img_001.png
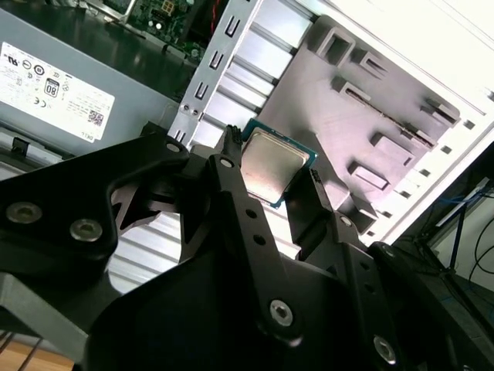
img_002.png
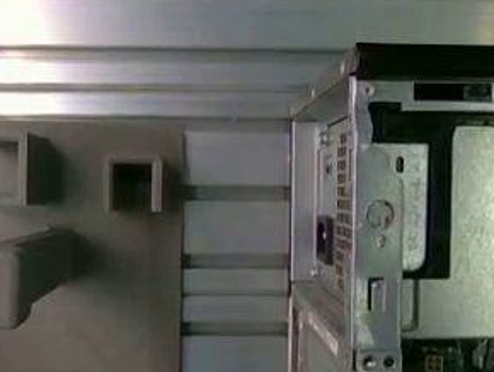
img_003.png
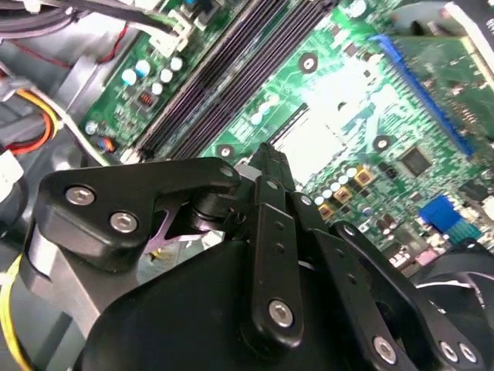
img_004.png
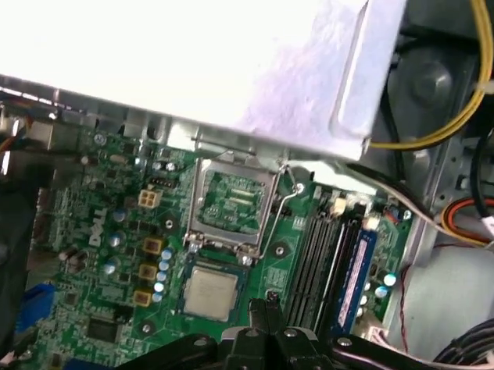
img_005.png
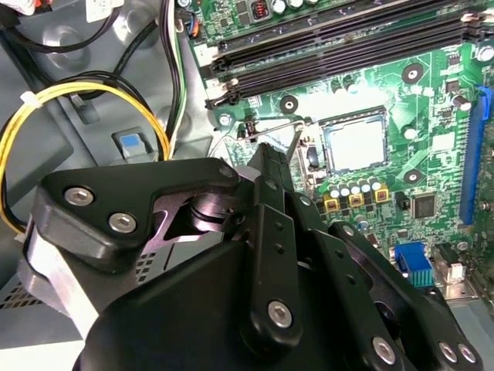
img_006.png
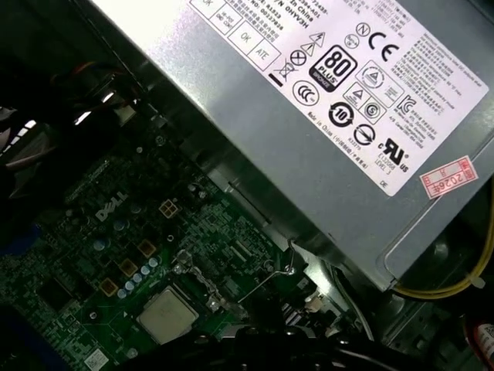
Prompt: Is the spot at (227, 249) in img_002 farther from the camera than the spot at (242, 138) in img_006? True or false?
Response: True

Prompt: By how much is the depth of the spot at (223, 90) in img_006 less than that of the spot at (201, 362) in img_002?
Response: 31.1 cm

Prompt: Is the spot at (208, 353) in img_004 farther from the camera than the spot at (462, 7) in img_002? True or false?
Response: False

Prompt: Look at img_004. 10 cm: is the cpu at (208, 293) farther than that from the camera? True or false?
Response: True

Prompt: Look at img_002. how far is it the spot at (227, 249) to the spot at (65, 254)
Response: 9.3 cm

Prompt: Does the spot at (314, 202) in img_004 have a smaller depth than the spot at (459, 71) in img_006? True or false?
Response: False

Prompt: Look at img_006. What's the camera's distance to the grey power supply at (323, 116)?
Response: 8.2 cm

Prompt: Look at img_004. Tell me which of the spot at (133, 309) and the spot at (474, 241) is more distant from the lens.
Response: The spot at (133, 309)

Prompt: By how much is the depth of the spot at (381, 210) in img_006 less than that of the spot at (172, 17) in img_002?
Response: 31.3 cm

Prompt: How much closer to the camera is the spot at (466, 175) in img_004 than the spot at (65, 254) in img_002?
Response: 16.2 cm

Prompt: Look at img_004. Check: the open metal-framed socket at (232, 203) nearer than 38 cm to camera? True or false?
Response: True

